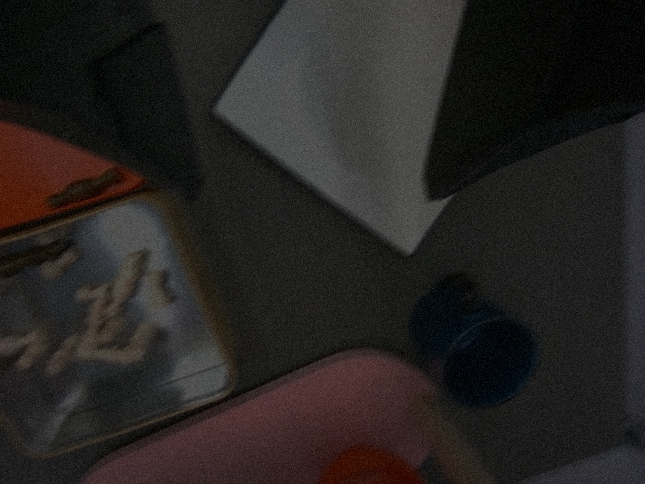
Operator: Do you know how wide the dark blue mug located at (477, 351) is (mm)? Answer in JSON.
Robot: {"estimate_mm": 78}
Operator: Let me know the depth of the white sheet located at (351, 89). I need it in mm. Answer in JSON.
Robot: {"estimate_mm": 319}
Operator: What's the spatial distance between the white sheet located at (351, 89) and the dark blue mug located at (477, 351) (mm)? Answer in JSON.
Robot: {"estimate_mm": 276}
